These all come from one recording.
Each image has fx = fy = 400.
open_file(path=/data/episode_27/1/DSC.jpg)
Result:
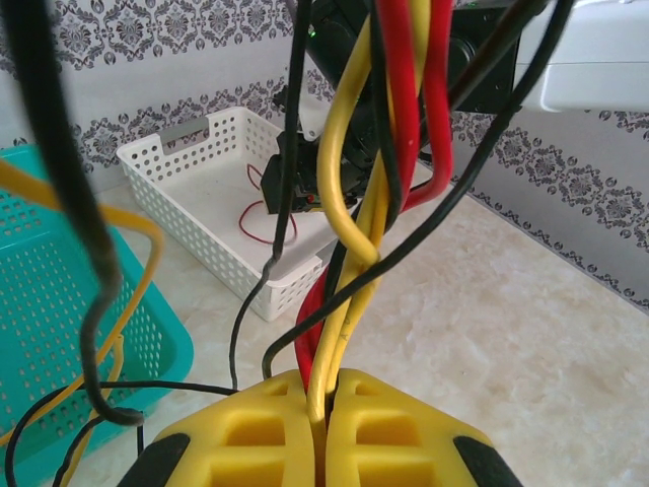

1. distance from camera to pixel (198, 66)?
545mm.
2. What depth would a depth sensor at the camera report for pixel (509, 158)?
671mm.
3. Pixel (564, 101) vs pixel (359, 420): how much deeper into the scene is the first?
145mm.
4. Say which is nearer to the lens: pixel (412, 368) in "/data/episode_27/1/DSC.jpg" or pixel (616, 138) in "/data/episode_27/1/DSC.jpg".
Pixel (412, 368) in "/data/episode_27/1/DSC.jpg".
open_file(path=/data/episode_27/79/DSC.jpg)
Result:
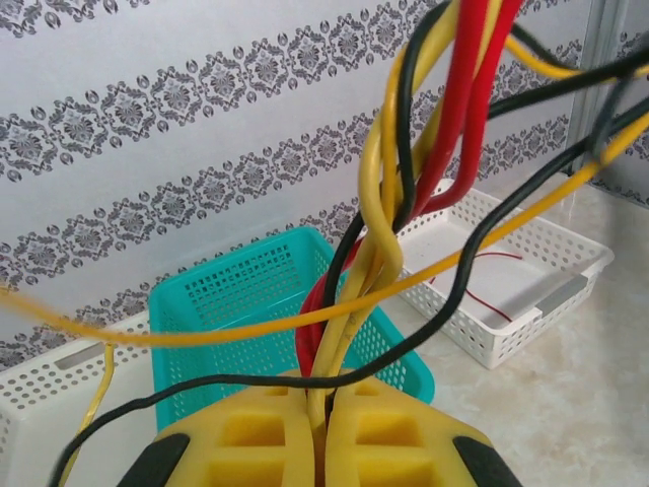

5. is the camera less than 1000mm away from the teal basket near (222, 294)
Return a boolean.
True
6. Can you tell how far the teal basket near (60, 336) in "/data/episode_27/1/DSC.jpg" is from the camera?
400mm.
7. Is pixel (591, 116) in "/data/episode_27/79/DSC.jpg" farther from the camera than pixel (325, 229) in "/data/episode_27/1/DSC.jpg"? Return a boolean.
True
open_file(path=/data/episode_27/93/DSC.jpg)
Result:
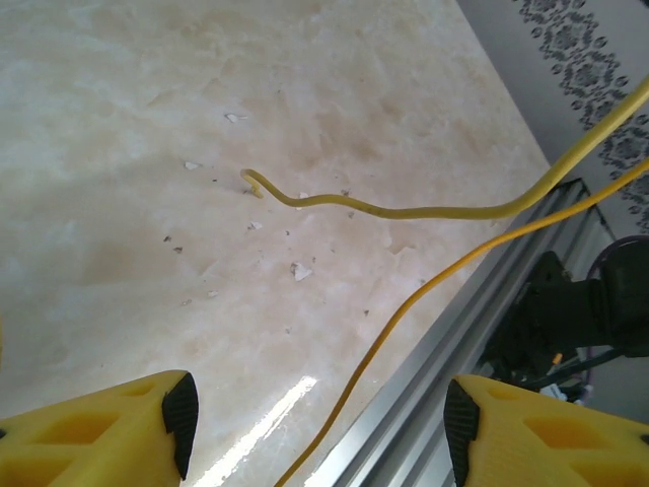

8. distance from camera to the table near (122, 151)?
224mm.
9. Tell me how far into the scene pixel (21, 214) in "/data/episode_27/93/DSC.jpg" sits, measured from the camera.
188mm.
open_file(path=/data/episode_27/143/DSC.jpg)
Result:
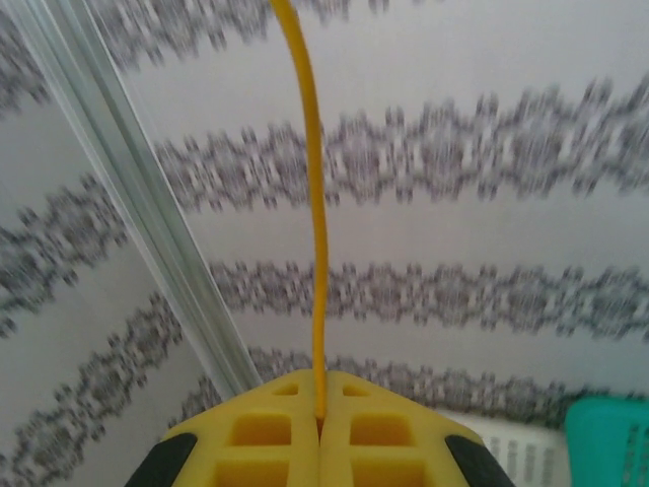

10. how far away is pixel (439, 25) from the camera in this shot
238mm.
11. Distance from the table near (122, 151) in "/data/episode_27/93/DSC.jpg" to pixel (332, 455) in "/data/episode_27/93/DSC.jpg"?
218mm.
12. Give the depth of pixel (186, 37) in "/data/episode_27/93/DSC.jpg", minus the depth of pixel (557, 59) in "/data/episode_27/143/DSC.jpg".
42mm.
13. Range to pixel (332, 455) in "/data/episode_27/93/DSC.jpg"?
243mm.
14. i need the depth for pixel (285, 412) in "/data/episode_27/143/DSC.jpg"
72mm.
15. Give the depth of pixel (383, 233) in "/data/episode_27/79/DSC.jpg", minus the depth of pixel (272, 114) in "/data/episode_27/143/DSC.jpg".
-241mm.
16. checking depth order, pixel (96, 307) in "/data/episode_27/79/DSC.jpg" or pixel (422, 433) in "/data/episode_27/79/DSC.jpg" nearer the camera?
Pixel (422, 433) in "/data/episode_27/79/DSC.jpg".
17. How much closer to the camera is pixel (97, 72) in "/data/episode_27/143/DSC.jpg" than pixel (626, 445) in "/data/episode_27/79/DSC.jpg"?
71mm.
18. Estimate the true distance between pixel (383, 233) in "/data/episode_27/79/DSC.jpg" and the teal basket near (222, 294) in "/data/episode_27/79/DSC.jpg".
577mm.
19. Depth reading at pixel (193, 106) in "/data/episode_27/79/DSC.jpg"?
503mm.
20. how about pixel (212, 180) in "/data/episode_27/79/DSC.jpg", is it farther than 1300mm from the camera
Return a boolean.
False
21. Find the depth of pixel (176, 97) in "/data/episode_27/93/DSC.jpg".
253mm.
